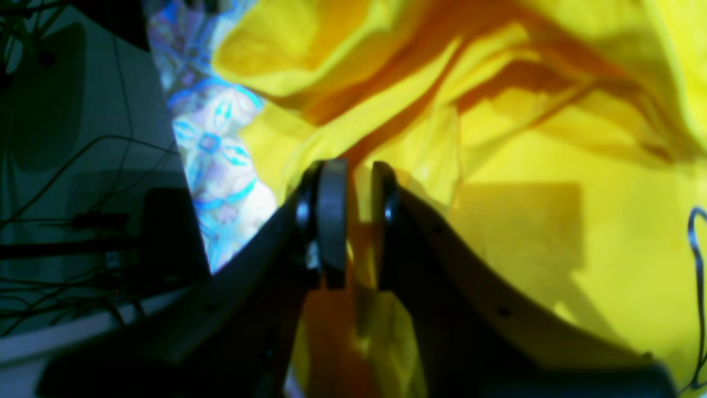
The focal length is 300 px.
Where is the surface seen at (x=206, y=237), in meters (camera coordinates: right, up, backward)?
(-0.096, -0.025, -0.196)

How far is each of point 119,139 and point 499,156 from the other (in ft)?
4.508

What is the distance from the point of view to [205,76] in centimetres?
20.1

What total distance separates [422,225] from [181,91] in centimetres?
20.1

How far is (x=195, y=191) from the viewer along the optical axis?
0.200 metres

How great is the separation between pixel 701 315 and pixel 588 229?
2.26 inches

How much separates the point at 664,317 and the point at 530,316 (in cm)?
13.5

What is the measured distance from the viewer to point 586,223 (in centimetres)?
13.8

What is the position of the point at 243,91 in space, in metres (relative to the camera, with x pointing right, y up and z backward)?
(-0.072, 0.070, -0.195)

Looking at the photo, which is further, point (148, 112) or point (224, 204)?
point (148, 112)

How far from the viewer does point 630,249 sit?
0.136 m

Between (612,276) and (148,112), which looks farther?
(148,112)

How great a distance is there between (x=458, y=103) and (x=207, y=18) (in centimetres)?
17.7

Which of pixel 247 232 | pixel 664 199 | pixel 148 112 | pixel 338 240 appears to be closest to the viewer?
pixel 338 240

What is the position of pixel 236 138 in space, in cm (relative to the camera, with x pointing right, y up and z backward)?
(-7.6, 3.9, -19.4)

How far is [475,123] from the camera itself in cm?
14.1

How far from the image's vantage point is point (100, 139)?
114.1cm

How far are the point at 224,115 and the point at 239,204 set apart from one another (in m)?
0.060

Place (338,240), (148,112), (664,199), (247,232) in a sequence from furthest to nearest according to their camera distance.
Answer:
(148,112), (247,232), (664,199), (338,240)

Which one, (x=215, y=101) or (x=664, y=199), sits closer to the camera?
(x=664, y=199)

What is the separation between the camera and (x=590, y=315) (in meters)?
0.138

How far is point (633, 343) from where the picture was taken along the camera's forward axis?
0.133 metres

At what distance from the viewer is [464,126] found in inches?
5.57
